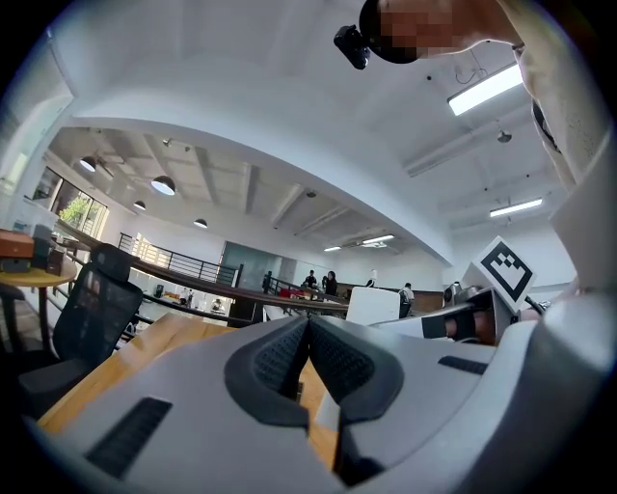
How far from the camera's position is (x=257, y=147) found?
1262mm

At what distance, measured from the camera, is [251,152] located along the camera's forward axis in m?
1.258

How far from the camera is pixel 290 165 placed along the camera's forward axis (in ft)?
4.615

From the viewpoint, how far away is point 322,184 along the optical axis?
1.611m

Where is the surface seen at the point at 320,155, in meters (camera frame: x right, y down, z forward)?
(0.144, -1.128, 1.651)

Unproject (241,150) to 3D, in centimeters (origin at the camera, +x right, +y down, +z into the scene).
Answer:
(-67.2, -94.6, 122.5)

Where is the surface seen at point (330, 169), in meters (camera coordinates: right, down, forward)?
(0.261, -0.946, 1.668)

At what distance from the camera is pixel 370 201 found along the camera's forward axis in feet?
6.262

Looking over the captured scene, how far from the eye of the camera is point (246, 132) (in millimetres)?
1237

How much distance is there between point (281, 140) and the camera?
142.9 centimetres

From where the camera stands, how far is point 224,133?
3.670ft

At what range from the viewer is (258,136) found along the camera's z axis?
1.297m
